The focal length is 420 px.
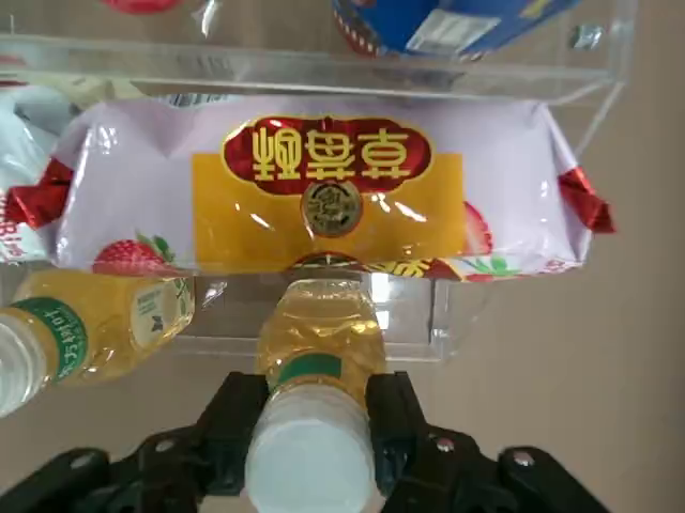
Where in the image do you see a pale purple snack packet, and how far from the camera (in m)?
(322, 187), 0.124 m

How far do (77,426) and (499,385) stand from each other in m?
0.328

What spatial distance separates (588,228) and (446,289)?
18.2 centimetres

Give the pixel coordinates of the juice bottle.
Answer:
(317, 353)

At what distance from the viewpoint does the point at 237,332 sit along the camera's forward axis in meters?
0.310

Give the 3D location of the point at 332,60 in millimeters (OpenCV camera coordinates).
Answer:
(-4, -60, 124)

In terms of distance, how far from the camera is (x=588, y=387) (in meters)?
0.324

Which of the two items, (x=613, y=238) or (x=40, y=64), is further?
(x=613, y=238)

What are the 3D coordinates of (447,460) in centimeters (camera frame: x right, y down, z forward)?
(2.3, 4.6, 9.5)

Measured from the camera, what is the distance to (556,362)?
32.1cm

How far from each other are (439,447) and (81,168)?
0.127 m

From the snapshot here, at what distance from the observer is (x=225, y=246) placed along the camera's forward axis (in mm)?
123

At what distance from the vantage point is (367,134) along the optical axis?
0.413 feet

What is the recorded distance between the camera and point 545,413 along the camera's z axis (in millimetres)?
326

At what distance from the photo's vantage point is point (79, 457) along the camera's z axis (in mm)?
91

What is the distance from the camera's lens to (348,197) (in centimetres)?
12.4

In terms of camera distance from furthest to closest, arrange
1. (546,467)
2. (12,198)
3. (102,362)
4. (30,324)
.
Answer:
1. (102,362)
2. (30,324)
3. (12,198)
4. (546,467)

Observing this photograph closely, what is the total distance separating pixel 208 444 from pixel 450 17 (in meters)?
0.112

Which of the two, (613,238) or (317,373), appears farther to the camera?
(613,238)
